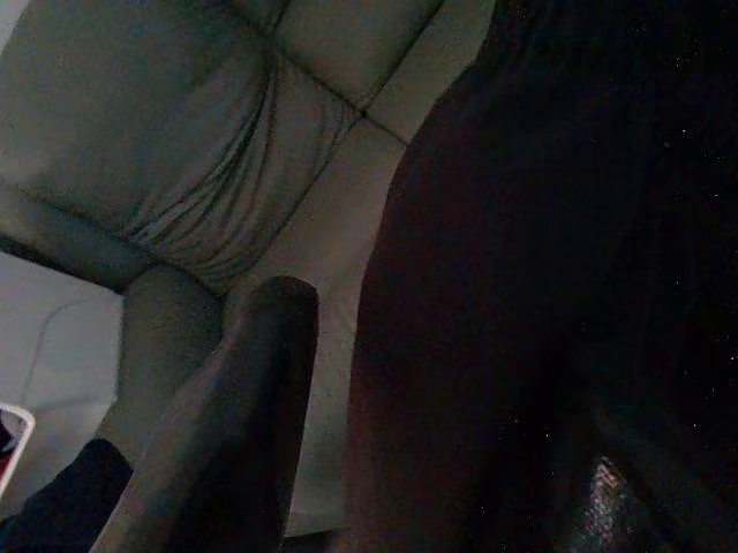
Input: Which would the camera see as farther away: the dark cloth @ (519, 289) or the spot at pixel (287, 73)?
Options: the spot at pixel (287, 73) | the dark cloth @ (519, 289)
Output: the spot at pixel (287, 73)
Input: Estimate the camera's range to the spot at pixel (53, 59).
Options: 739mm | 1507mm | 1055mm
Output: 739mm
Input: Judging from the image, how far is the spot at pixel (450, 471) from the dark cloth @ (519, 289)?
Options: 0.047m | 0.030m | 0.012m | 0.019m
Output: 0.030m
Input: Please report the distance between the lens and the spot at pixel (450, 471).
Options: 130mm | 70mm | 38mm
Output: 70mm
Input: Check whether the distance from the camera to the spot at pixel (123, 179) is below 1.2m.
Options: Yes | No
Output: Yes
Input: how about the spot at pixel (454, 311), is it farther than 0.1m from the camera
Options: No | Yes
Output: No
